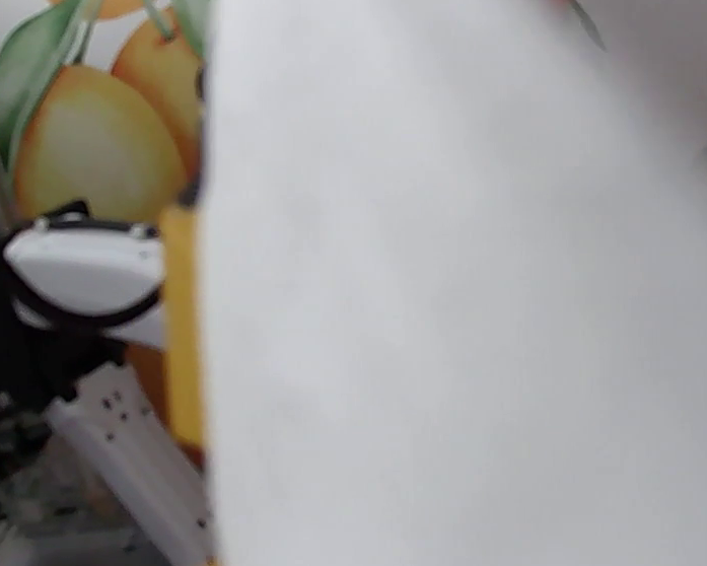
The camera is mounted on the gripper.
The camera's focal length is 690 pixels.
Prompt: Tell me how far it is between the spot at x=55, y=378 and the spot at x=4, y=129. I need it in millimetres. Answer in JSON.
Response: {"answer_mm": 404}

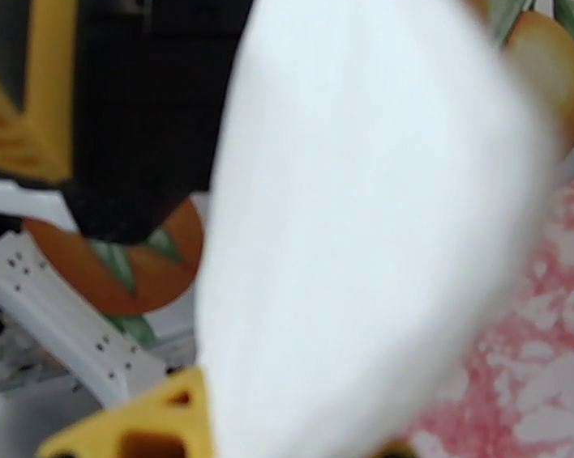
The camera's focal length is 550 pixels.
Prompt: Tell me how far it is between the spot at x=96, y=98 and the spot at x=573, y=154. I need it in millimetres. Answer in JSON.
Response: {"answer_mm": 809}

